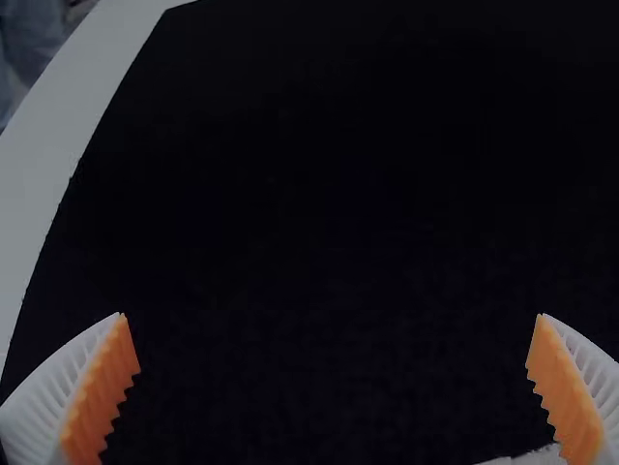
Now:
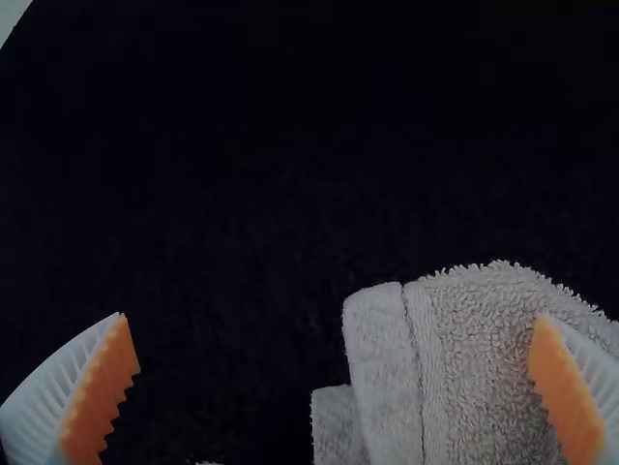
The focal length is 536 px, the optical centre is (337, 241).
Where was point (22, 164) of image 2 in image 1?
hidden
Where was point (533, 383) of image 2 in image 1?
moved
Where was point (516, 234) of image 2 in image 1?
hidden
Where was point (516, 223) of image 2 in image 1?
hidden
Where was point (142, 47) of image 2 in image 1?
[218, 228]
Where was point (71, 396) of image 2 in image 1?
on the gripper
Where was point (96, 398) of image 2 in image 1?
on the gripper
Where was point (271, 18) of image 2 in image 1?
[337, 202]
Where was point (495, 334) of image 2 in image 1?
out of view
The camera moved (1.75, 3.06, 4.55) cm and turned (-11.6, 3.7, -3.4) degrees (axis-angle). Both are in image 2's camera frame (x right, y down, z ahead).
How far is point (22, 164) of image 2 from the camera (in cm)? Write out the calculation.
Same point in image 1: hidden, so can't triangulate
Depth by eye ≈ 22.7 cm
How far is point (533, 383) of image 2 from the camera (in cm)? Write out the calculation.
Same point in image 1: it moved, so can't triangulate
Depth by eye ≈ 11.2 cm
